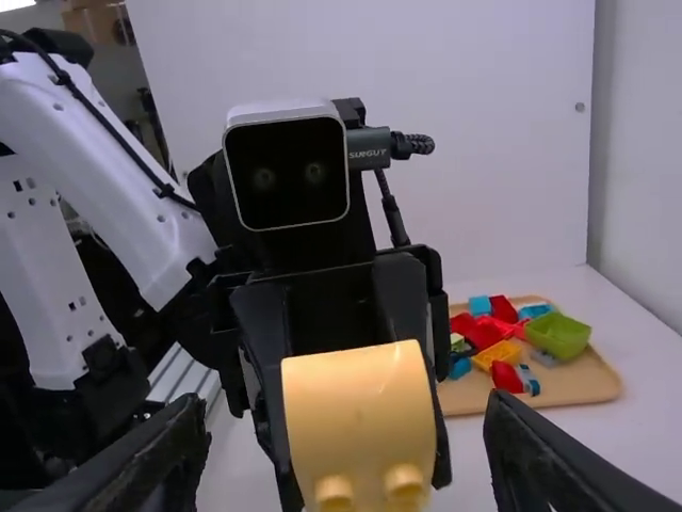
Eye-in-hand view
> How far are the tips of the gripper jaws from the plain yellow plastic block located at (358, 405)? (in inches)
0.2 inches.
